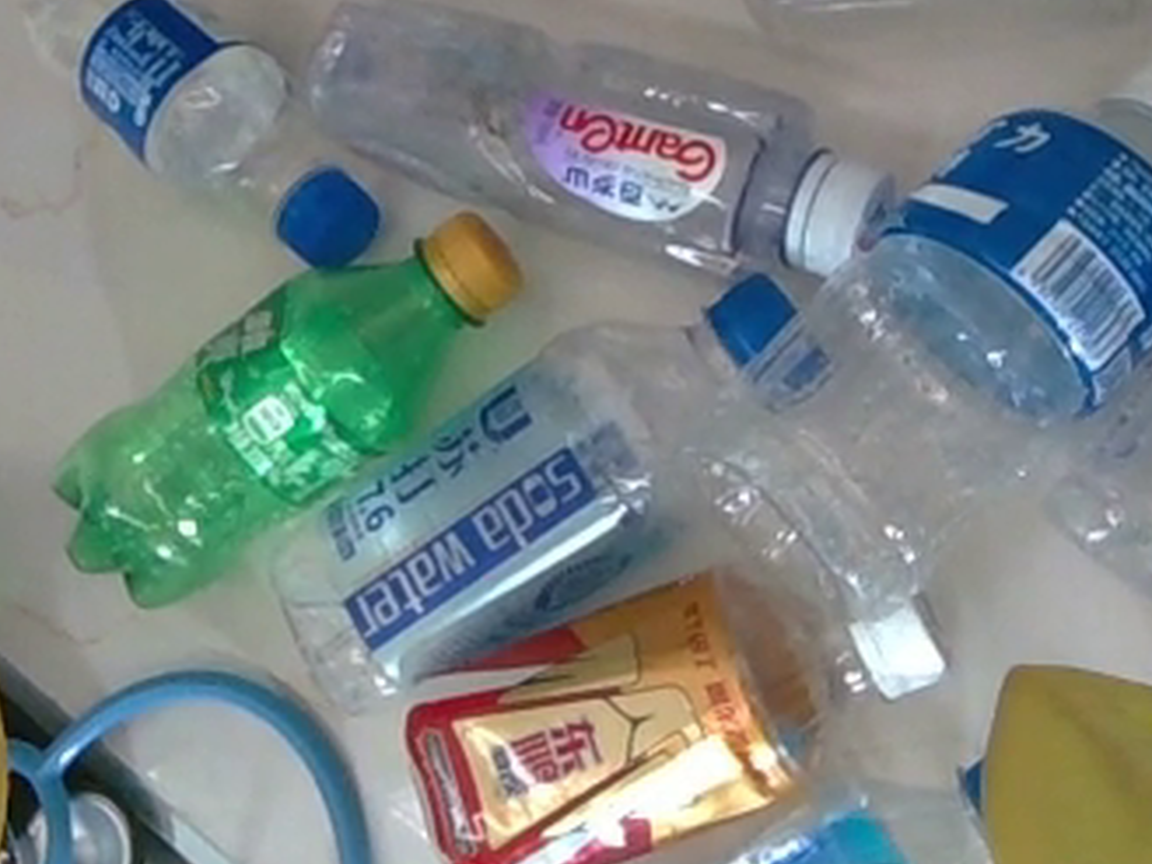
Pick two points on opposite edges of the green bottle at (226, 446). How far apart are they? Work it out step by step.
True size ≈ 16.0 cm
Edges: (76, 557), (502, 246)
Size in pixels = √((502 − 76)² + (557 − 246)²) = 527 px
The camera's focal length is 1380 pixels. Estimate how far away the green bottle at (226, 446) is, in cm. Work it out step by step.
Distance from the camera = focal length × true size / size in pixels = 1380 × 16.0 / 527 = 41.9 cm
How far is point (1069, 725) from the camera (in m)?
0.082
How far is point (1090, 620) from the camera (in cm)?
33.6
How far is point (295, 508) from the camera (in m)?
0.411
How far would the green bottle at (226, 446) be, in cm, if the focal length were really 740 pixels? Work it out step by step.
Distance from the camera = focal length × true size / size in pixels = 740 × 16.0 / 527 = 22.5 cm
